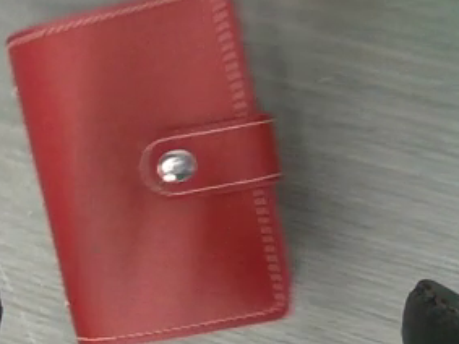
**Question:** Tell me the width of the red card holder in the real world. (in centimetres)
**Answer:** ~7.5cm

